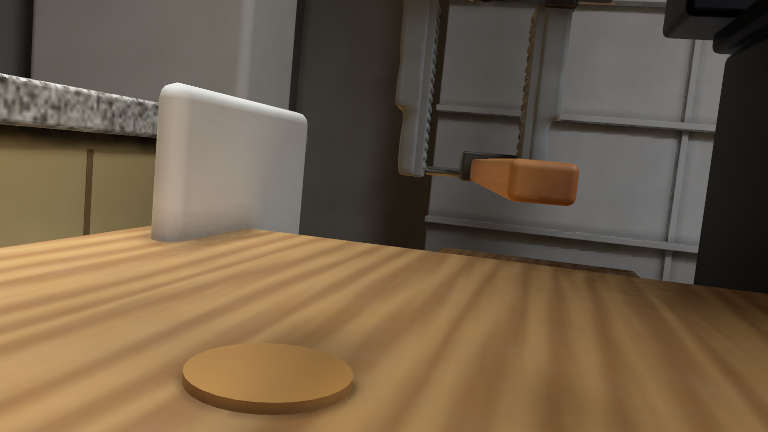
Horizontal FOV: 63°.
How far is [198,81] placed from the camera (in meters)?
1.72

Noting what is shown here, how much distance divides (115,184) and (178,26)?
27.34 inches

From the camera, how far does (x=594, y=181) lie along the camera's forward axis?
2.98m

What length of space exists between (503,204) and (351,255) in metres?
2.40

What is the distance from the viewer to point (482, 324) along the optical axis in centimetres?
49.8

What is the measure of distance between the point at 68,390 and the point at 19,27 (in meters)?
2.00

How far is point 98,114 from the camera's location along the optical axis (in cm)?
106.0

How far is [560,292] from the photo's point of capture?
66.3 centimetres

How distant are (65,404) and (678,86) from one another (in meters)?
3.06

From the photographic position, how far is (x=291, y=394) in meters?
0.30

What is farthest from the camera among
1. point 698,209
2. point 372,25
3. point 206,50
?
point 372,25

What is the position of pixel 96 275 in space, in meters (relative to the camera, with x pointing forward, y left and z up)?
(0.540, 0.249, -0.051)

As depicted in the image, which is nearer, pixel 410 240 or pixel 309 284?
pixel 309 284

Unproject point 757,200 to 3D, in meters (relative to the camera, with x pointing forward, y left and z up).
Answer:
(1.328, -0.795, 0.033)

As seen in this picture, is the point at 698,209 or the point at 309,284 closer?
the point at 309,284

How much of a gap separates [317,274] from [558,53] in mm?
425

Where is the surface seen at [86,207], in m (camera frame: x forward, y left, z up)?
(1.127, 0.538, 0.015)

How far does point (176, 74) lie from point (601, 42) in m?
2.04

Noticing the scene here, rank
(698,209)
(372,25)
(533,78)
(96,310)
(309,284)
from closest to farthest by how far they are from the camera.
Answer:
(533,78) < (96,310) < (309,284) < (698,209) < (372,25)

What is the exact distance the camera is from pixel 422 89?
263 mm

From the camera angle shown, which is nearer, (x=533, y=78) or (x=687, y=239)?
(x=533, y=78)

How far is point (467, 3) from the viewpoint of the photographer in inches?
120.17

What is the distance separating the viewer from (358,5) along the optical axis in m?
4.09
